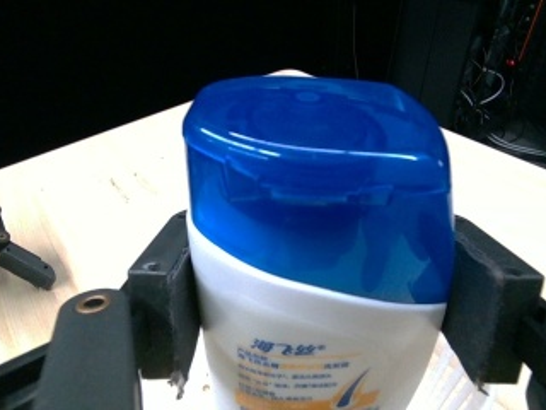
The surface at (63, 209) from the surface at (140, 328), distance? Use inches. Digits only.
13.3
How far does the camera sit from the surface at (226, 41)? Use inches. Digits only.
40.5
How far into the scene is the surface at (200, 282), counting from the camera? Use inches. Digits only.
3.1
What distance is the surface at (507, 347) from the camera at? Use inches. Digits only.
2.7
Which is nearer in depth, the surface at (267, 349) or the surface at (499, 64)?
surface at (267, 349)
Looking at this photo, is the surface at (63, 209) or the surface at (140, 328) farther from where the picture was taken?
surface at (63, 209)
